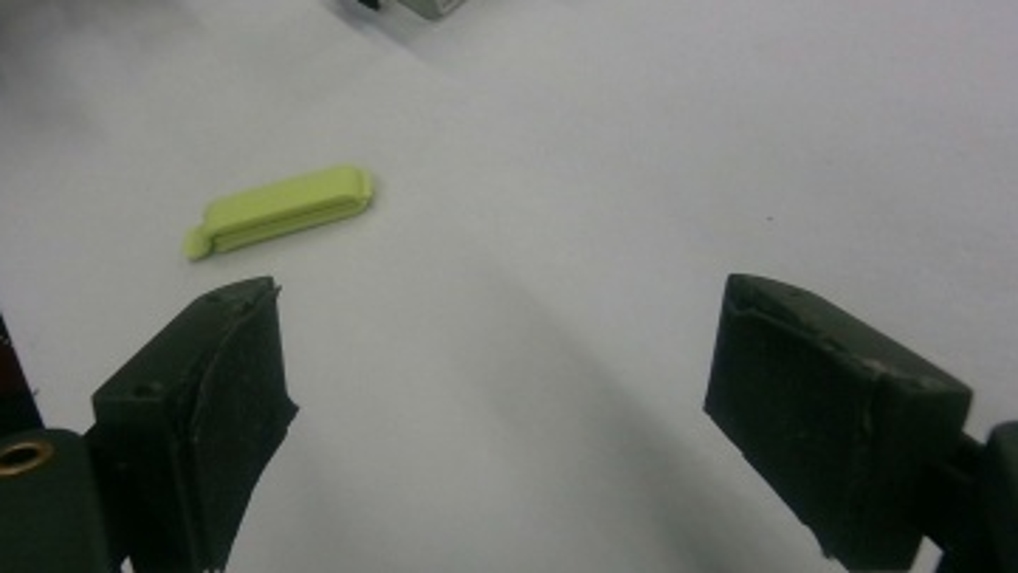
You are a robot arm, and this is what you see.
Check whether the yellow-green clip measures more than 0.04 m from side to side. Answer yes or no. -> No
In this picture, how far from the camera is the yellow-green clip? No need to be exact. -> 0.18 m
